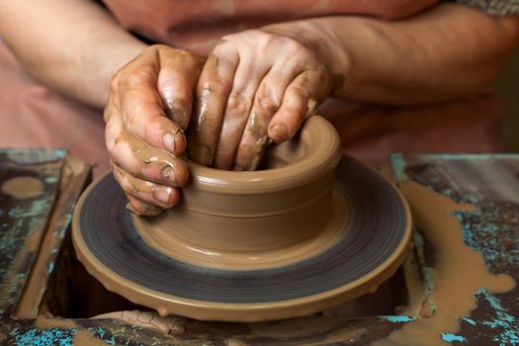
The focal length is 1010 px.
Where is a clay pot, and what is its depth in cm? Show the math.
Pixel: (256, 208)
Edges: (153, 247), (335, 170)
Apparent size = sqrt((335 - 153)**2 + (247 - 170)**2) = 198 px
Real size ~ 17.4 cm
Depth = focal length * real size / apparent size = 1010 * 17.4 / 198 = 88.8 cm
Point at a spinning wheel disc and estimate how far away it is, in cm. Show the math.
Pixel: (248, 288)
Edges: (85, 264), (405, 249)
Apparent size = sqrt((405 - 85)**2 + (264 - 249)**2) = 320 px
Real size ~ 27.8 cm
Depth = focal length * real size / apparent size = 1010 * 27.8 / 320 = 87.7 cm
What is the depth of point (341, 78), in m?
1.092
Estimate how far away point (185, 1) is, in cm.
108.7
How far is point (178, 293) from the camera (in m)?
0.838
